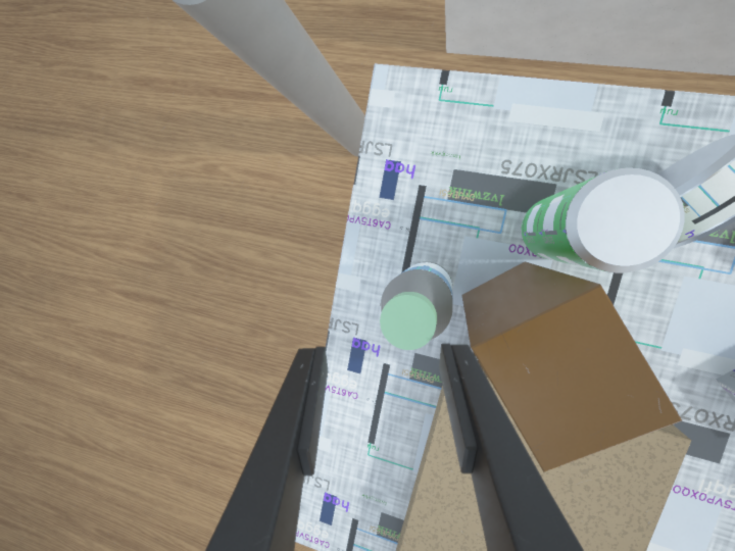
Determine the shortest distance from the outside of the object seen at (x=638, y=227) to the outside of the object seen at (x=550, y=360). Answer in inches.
0.4

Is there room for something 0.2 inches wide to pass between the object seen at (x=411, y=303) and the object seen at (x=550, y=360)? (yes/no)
Yes

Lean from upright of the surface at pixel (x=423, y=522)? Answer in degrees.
90

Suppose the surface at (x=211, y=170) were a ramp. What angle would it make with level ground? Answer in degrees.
0

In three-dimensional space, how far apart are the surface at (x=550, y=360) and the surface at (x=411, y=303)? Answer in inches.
2.7

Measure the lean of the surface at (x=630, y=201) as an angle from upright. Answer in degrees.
90

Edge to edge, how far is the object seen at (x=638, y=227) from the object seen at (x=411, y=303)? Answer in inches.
2.7

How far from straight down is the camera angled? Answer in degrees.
14

